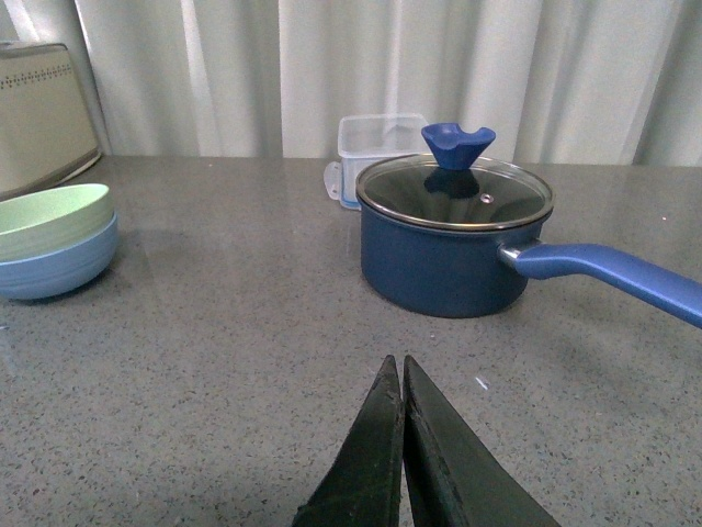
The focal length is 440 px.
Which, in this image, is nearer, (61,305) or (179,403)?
(179,403)

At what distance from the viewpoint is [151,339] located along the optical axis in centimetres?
34.5

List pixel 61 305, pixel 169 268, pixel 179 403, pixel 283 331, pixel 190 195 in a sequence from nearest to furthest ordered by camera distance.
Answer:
pixel 179 403
pixel 283 331
pixel 61 305
pixel 169 268
pixel 190 195

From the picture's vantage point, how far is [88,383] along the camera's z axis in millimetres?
305

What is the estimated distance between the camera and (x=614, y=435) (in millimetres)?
266

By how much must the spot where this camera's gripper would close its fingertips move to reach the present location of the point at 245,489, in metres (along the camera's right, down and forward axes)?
(-0.066, 0.098, 0.137)

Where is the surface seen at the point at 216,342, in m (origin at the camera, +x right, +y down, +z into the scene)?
(-0.106, 0.058, 0.343)

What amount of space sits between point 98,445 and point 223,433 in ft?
0.246

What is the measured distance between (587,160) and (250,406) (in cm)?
70.4

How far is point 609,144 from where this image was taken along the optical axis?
0.718 meters

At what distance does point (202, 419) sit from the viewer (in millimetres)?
278

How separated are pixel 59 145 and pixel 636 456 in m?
0.789

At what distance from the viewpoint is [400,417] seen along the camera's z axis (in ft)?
0.263

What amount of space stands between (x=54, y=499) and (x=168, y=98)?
0.672 m

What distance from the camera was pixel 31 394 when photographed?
0.297m

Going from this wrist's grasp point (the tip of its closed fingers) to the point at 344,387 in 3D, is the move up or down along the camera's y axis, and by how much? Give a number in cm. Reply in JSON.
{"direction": "down", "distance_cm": 5.9}

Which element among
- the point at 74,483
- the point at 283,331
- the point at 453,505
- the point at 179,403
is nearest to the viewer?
the point at 453,505

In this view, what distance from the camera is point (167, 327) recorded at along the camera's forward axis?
358mm

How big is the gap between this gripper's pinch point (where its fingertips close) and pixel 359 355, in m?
0.232

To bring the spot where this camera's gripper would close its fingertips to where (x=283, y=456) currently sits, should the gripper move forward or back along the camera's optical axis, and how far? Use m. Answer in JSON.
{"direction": "forward", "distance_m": 0.155}

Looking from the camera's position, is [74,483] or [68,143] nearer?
[74,483]

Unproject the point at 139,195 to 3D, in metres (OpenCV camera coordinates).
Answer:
(-0.298, -0.102, 0.611)

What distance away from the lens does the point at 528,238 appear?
0.334 meters

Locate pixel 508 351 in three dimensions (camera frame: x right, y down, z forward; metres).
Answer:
(0.119, 0.063, 0.332)

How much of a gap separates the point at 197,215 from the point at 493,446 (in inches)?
17.28

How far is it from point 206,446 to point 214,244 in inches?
10.61

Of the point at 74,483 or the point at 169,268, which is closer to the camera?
the point at 74,483
